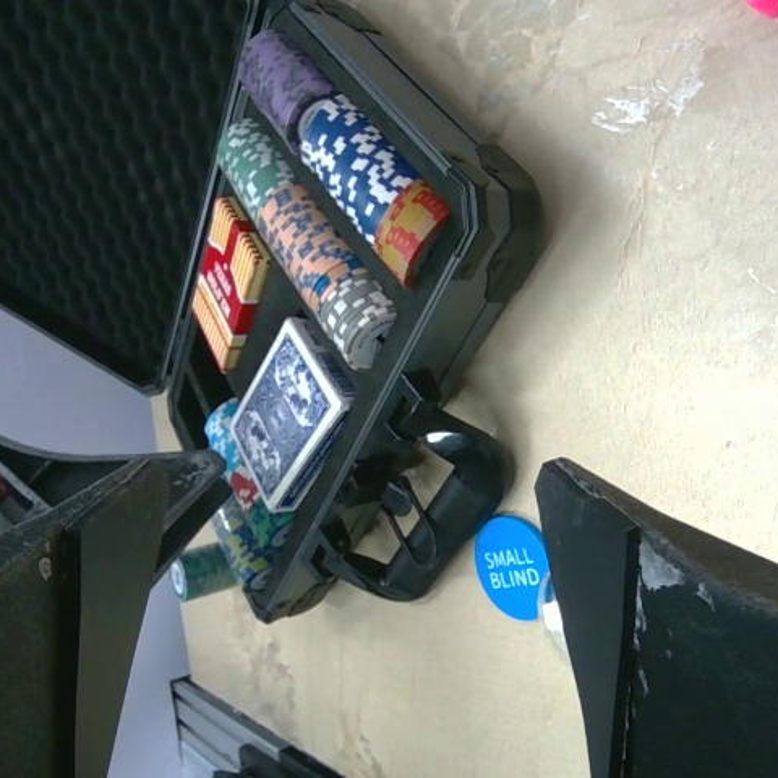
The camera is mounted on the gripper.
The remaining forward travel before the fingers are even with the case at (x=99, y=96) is 376 mm.
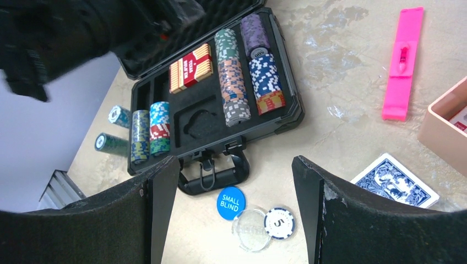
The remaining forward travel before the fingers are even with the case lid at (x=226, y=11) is 366 mm.
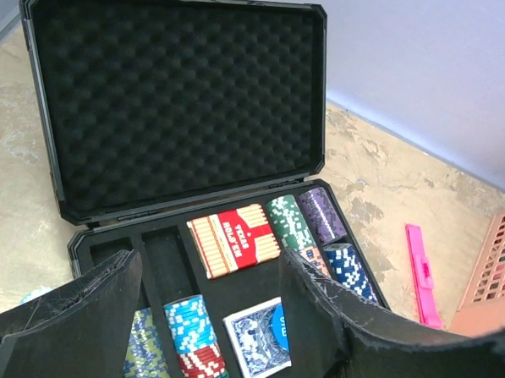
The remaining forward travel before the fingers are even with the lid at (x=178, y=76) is 276 mm.
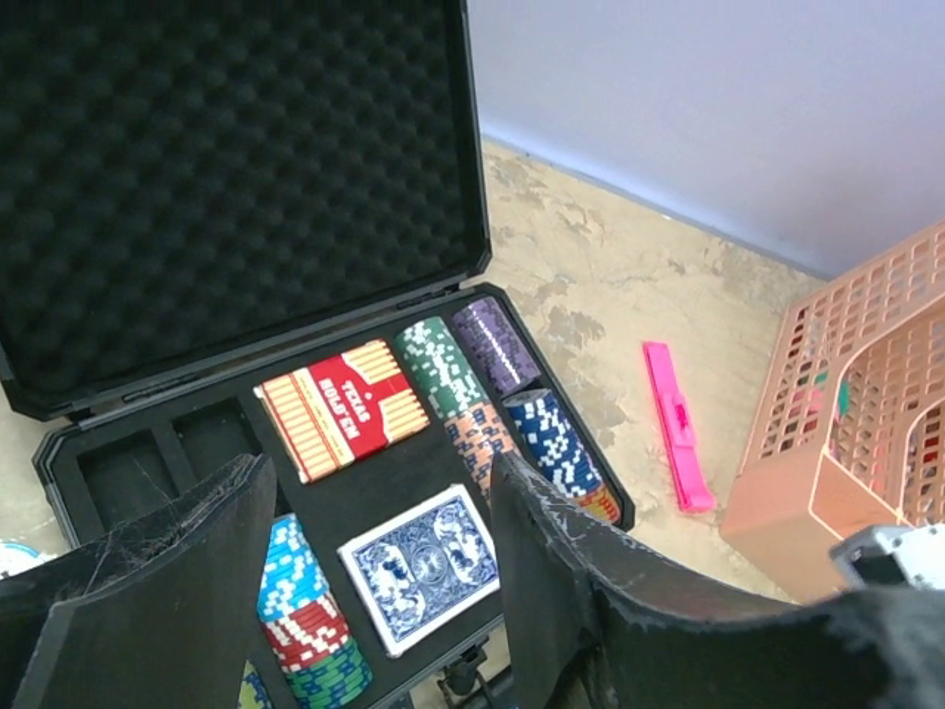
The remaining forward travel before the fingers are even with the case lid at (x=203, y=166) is 253 mm.
